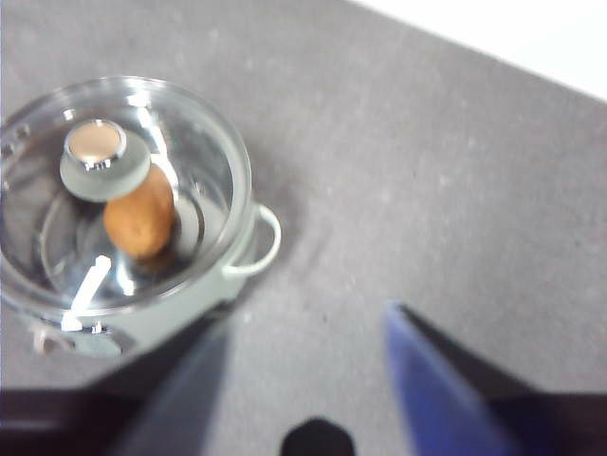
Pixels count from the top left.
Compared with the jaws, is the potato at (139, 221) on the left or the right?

left

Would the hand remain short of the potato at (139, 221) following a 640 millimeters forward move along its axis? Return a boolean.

false

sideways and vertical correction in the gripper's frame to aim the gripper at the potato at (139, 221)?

left by 160 millimeters; down by 69 millimeters

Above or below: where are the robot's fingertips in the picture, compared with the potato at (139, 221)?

below

